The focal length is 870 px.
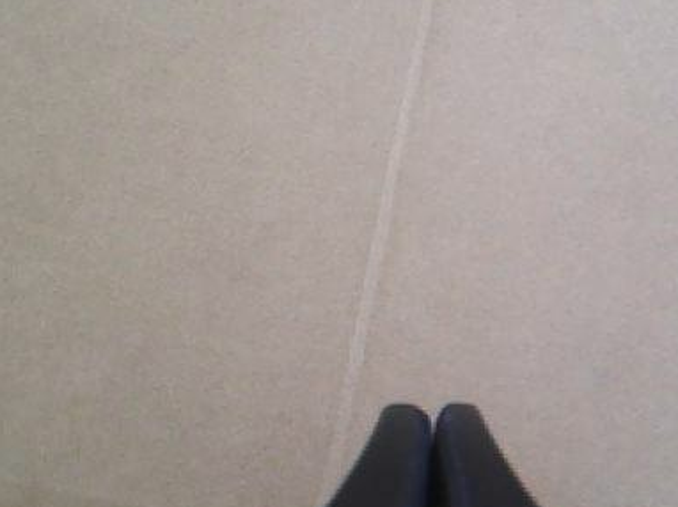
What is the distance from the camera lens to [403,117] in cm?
25.4

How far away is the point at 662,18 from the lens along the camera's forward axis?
0.806 feet

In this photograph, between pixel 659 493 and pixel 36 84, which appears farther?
pixel 36 84

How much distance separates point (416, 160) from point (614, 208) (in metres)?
0.06

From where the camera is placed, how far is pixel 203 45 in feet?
0.88

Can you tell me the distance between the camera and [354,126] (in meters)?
0.26

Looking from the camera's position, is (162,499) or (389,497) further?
(162,499)

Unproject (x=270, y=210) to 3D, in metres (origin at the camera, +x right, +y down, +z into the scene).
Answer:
(-0.020, -0.013, 0.256)

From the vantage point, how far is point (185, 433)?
245 millimetres

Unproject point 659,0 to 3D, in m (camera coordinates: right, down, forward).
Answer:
(0.093, -0.073, 0.247)

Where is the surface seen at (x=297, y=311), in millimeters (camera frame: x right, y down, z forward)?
(-12, 16, 248)

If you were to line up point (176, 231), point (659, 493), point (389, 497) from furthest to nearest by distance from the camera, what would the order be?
point (176, 231), point (659, 493), point (389, 497)

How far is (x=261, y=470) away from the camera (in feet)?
0.78

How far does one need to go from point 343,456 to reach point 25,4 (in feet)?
0.56

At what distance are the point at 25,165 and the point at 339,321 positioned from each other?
106 millimetres

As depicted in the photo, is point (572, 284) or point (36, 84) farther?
point (36, 84)

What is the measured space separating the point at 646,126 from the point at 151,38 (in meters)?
0.15

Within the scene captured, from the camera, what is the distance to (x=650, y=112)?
0.793 feet

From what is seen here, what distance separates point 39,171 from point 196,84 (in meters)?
0.05

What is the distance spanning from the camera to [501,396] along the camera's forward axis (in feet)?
0.77

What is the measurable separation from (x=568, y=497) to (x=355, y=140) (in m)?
0.12

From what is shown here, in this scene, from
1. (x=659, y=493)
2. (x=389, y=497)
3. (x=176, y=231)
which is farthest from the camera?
(x=176, y=231)

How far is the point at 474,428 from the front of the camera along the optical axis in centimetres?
10.9
